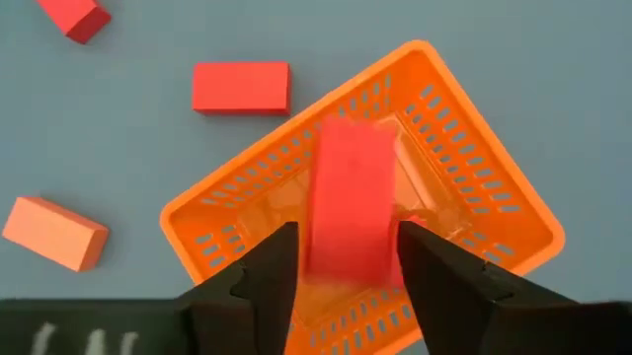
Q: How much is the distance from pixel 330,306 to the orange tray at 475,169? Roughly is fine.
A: 11 cm
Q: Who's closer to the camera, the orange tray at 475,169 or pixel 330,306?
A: the orange tray at 475,169
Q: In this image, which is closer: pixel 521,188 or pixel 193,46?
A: pixel 521,188
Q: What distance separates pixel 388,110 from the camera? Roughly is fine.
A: 19 cm
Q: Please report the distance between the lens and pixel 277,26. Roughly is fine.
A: 21 cm
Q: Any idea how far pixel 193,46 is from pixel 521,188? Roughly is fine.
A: 21 cm
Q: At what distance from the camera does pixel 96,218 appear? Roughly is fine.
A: 22 cm
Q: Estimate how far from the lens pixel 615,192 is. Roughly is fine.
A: 18 cm
